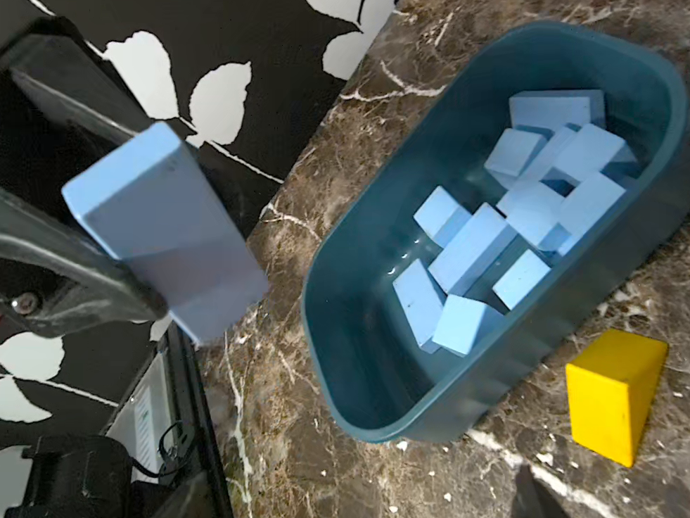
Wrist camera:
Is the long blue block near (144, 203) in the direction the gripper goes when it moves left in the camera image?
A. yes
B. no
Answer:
A.
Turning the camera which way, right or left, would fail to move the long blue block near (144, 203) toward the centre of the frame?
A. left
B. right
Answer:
B.
